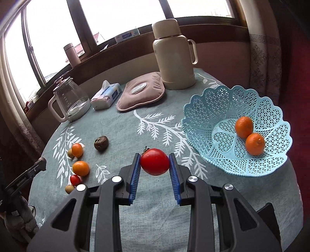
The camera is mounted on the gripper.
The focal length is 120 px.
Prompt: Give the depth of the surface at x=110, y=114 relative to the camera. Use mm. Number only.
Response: 382

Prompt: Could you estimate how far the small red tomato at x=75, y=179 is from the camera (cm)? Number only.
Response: 20.7

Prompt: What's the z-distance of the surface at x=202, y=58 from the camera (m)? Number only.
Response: 0.551

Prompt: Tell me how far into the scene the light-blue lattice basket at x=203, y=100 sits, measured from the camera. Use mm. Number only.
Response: 238

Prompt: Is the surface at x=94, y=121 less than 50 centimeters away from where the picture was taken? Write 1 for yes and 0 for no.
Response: 1

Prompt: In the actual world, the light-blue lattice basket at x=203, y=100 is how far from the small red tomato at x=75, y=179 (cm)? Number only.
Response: 33.6

